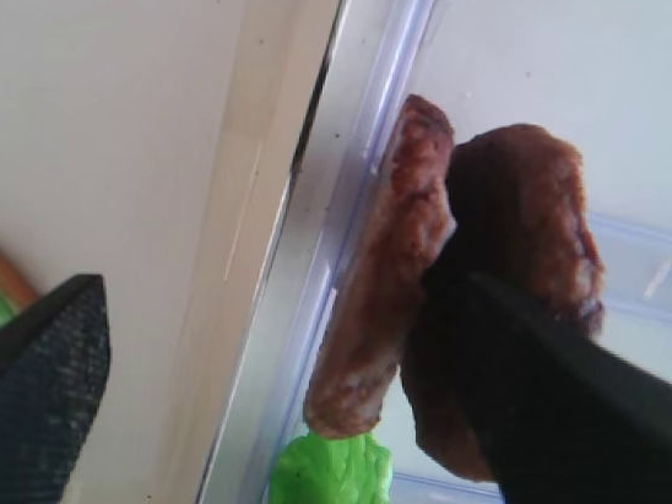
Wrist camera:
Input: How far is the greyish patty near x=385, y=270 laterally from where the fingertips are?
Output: Should be 0.021 m to the right.
